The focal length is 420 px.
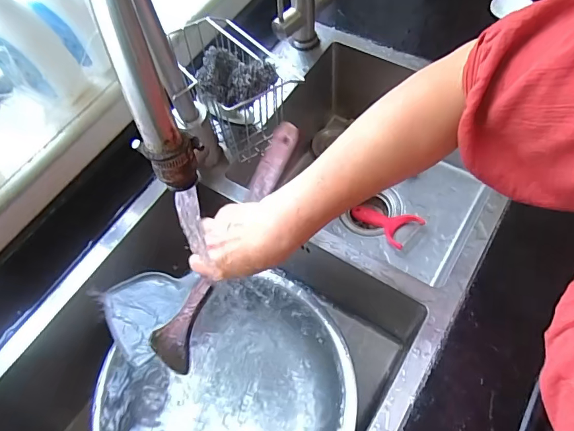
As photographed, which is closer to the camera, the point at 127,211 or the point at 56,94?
the point at 56,94

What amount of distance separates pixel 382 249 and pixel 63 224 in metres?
0.48

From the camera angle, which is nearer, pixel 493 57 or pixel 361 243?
pixel 493 57

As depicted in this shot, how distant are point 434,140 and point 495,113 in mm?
53

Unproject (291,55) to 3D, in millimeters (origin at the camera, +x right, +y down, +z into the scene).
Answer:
(8, -257, 680)

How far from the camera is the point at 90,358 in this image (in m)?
0.70

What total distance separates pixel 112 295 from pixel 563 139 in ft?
1.57

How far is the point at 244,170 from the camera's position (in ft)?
1.89

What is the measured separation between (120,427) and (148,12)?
49.3 centimetres

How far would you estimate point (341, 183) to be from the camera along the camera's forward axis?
1.209 ft

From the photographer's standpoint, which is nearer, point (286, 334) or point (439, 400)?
point (439, 400)

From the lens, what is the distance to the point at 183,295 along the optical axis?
0.49m

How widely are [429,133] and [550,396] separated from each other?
0.724 ft

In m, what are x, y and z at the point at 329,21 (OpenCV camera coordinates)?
(0.071, -0.325, 0.708)

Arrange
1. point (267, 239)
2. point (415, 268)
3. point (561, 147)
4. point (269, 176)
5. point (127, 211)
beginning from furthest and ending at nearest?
1. point (415, 268)
2. point (127, 211)
3. point (269, 176)
4. point (267, 239)
5. point (561, 147)

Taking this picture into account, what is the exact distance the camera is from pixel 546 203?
342 mm

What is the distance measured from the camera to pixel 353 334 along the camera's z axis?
2.139 feet

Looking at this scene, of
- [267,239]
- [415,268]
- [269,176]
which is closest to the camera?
[267,239]

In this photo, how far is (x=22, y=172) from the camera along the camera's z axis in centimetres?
50.9

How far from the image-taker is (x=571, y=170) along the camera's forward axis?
11.27 inches

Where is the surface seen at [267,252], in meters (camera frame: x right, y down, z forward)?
(-0.019, 0.035, 0.403)

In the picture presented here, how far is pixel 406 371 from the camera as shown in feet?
1.47

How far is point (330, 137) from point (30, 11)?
510 mm
